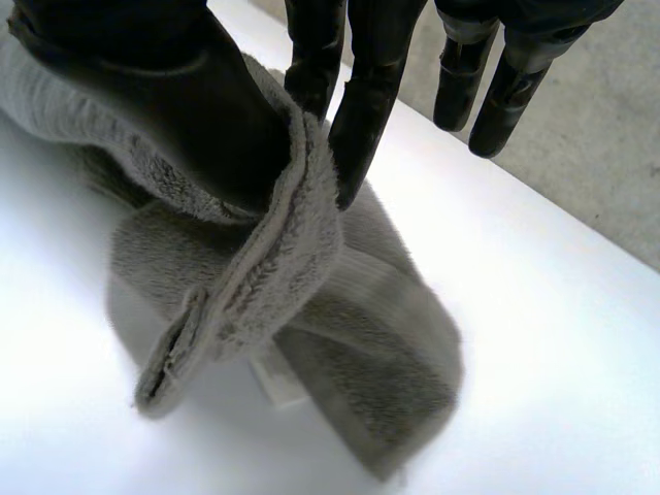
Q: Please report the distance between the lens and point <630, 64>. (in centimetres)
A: Maybe 51.4 cm.
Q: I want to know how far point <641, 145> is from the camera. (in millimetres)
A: Looks like 531 mm.
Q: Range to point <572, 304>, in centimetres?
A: The depth is 46.2 cm.
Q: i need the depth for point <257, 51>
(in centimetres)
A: Its depth is about 68.1 cm.
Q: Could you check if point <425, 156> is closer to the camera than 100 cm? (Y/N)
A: Y
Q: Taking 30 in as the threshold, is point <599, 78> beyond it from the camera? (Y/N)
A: N
